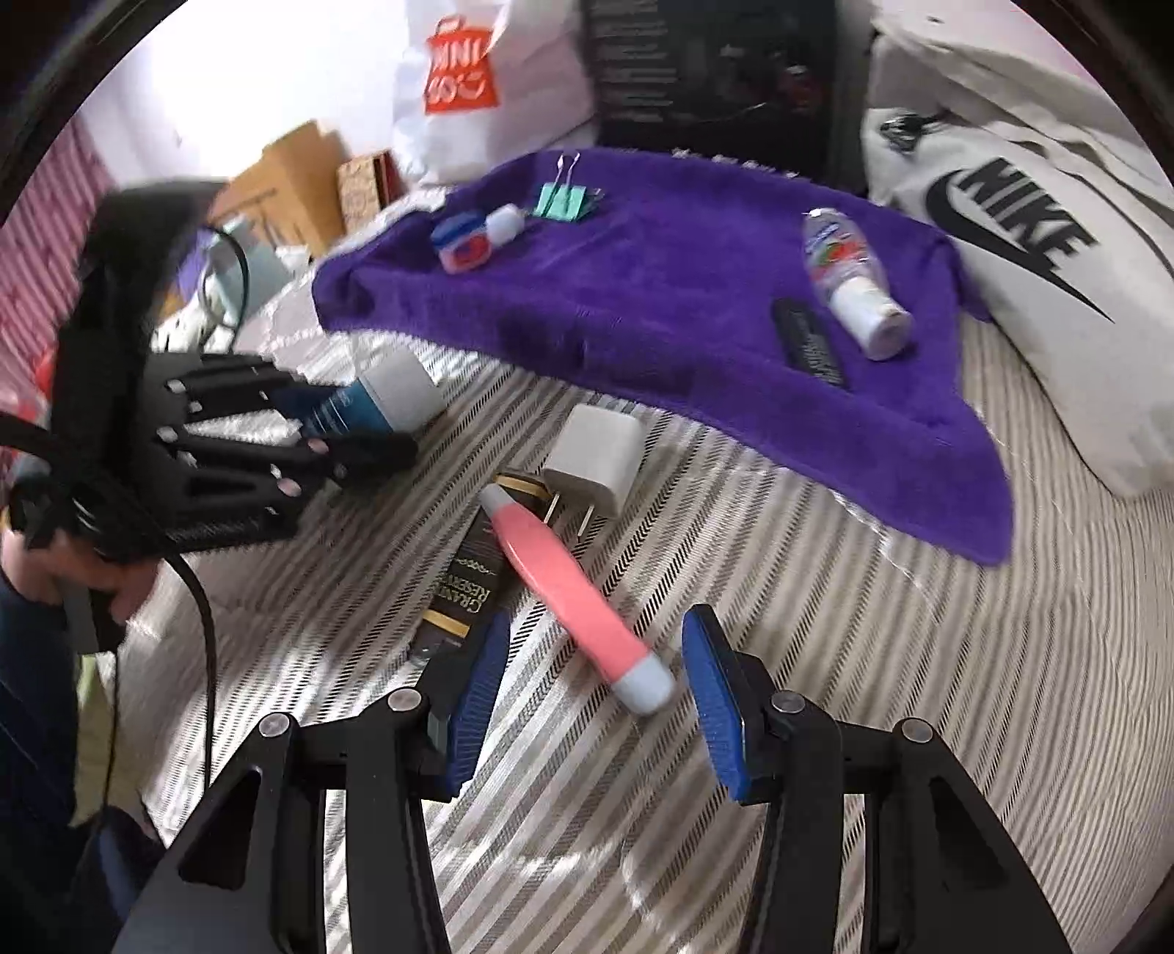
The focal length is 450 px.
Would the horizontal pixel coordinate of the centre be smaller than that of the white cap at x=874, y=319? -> yes
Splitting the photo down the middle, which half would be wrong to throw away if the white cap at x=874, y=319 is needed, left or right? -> right
